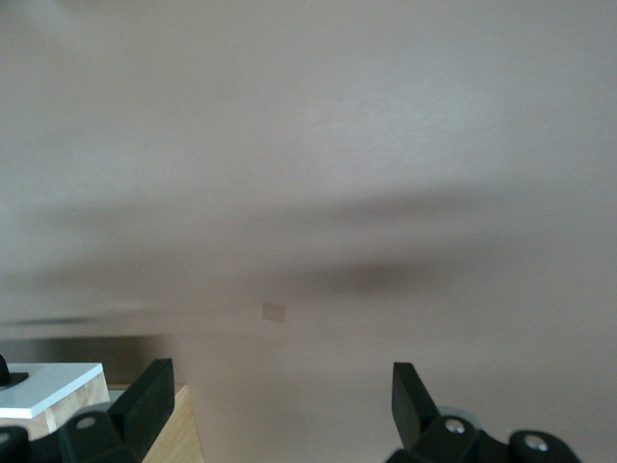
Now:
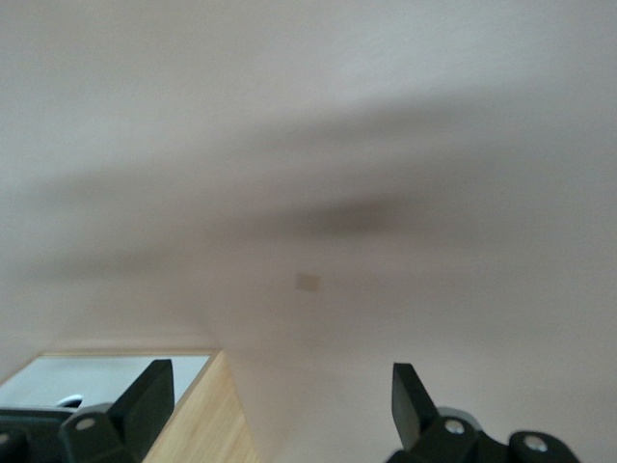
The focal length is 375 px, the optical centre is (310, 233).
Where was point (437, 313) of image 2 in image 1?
[399, 348]
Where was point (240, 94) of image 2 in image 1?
[218, 131]
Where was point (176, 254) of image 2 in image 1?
[148, 281]
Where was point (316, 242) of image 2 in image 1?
[282, 272]
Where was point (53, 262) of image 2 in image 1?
[27, 289]
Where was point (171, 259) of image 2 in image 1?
[142, 287]
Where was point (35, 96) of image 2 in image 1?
[34, 130]
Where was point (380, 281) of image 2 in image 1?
[343, 312]
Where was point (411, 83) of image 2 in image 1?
[368, 125]
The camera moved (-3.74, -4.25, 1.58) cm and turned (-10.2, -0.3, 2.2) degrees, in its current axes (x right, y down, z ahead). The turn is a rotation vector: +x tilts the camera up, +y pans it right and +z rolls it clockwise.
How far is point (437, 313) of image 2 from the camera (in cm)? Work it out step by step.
Same point in image 1: (399, 348)
Lens distortion: small
Without the rotation = (399, 348) rotated by (10.2, 0.3, -2.2) degrees = (401, 275)
Parallax in y = 275 - 313 = -38 px
Pixels from centre = 275 - 233 = 42 px
Depth = (focal length × move down - pixels from centre × move ahead) / parallax = (375 × (-4.25) - 42 × 1.58) / (-38) = (-1593.75 - 66.36) / (-38) = -1660.11 / (-38) = 43.7 cm
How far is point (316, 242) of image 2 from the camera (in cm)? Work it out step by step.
Same point in image 1: (282, 272)
Lens distortion: small
Without the rotation = (282, 272) rotated by (10.2, 0.3, -2.2) degrees = (284, 206)
Parallax in y = 206 - 242 = -36 px
Pixels from centre = 206 - 233 = -27 px
Depth = (focal length × move down - pixels from centre × move ahead) / parallax = (375 × (-4.25) - (-27) × 1.58) / (-36) = (-1593.75 - (-42.66)) / (-36) = -1551.09 / (-36) = 43.1 cm
